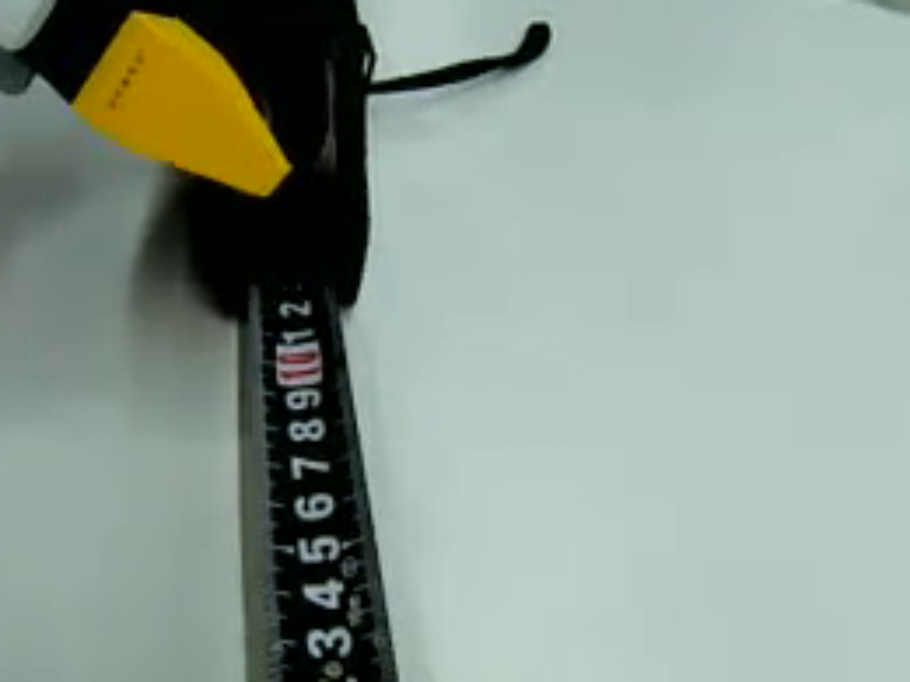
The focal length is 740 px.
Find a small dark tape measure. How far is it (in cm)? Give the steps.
Pixel: (316, 571)
Opposite edges: (251, 562), (372, 542)
Size in the image = sqrt((372 - 251)^2 + (562 - 542)^2) = 123 px
Real size: about 2.3 cm
Distance = focal length * real size / size in the image = 740 * 2.3 / 123 = 13.8 cm
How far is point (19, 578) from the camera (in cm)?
14.9
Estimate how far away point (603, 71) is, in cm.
30.9
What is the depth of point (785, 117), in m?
0.293
